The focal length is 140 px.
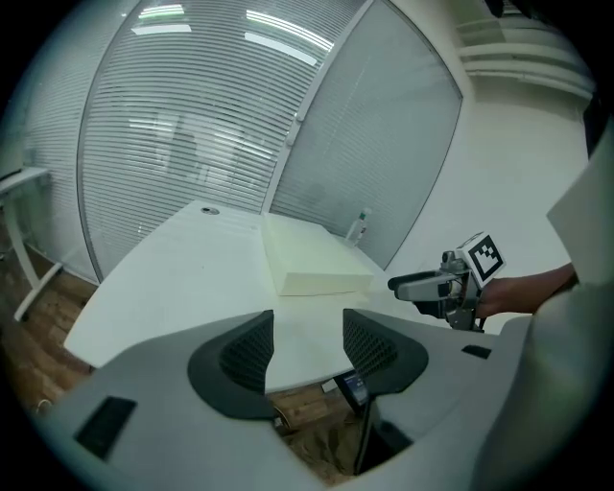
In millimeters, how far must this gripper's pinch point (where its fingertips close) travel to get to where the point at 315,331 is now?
155

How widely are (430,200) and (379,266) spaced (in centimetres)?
72.6

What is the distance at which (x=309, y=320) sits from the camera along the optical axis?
0.810 feet

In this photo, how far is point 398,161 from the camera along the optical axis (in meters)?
0.74

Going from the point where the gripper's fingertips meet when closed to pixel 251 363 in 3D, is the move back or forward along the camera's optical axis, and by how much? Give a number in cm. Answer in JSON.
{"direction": "back", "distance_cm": 4.7}

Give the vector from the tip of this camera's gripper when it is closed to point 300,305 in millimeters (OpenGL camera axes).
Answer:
(-21, -67, -162)

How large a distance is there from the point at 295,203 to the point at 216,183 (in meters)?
0.37

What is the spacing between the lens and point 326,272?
28.8cm

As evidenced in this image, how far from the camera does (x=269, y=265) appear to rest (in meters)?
0.35

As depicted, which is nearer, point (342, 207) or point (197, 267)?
point (197, 267)

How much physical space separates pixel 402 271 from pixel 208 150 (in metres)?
1.50

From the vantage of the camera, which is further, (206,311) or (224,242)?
(224,242)

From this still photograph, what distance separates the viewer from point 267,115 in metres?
0.46

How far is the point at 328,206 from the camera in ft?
2.48

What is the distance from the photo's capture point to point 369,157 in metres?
0.68

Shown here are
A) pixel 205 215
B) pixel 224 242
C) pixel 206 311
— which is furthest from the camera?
pixel 205 215

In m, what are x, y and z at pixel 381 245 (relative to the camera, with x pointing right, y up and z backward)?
(0.582, -0.005, -1.066)

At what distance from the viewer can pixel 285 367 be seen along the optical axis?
0.16 meters

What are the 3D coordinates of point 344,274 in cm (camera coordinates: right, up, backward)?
(8.4, -6.8, -31.5)

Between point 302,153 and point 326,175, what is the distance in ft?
0.52

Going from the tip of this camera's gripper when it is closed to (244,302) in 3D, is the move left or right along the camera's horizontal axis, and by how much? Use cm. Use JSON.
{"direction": "left", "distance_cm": 11.7}

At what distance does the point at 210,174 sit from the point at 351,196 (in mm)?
703

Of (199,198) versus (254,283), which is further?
(199,198)

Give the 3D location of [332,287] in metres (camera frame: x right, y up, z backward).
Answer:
(0.057, -0.099, -0.322)

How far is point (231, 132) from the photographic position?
45.1cm

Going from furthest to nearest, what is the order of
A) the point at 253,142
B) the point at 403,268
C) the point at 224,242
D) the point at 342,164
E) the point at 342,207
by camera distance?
the point at 403,268 → the point at 342,207 → the point at 342,164 → the point at 253,142 → the point at 224,242

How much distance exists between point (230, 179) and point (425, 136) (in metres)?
1.25
